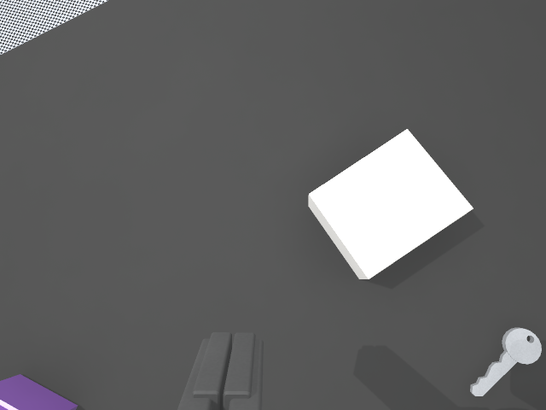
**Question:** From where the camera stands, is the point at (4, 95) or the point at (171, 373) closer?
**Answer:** point at (171, 373)

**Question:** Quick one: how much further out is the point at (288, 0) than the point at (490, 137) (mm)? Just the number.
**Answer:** 37

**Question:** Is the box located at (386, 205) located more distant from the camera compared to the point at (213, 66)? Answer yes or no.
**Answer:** No.

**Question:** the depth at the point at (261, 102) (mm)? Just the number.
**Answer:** 245

